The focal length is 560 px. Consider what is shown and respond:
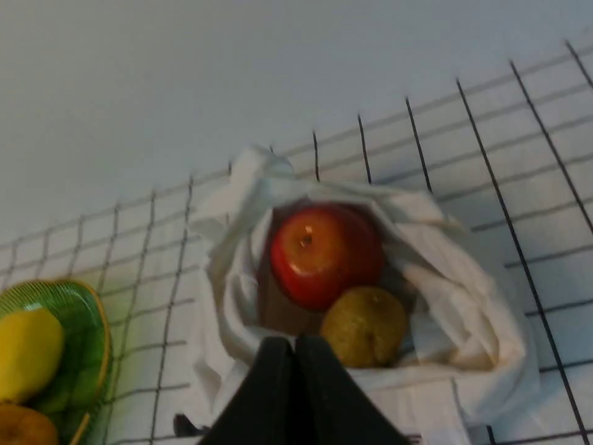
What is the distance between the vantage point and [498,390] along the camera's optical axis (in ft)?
1.075

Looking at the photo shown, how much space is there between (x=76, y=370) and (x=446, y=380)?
33.0 cm

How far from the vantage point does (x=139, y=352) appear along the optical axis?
50.4cm

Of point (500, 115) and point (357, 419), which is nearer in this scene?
point (357, 419)

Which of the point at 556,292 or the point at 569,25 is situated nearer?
the point at 556,292

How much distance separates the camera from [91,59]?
51.1 cm

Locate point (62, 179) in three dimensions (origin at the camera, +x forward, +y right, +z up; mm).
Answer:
(632, -267, 49)

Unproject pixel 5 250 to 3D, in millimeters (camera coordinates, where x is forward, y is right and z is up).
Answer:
(713, -375, -36)

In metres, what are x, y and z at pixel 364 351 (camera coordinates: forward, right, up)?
(0.370, 0.045, -0.085)

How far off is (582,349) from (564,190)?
0.145 meters

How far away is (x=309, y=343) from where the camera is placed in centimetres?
11.1

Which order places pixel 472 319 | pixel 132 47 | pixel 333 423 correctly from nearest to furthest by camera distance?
1. pixel 333 423
2. pixel 472 319
3. pixel 132 47

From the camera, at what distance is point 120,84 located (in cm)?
53.7

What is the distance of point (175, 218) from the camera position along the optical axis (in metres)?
0.607

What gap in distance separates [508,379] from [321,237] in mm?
149

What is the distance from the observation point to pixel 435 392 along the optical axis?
339mm

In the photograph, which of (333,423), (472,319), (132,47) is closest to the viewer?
(333,423)

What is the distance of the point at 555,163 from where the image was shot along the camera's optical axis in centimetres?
48.4

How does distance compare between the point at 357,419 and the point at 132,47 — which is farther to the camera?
the point at 132,47

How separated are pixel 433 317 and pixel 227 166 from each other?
1.041ft

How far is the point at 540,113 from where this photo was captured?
526 mm

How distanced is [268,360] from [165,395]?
392 mm

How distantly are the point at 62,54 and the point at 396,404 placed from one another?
1.348 ft
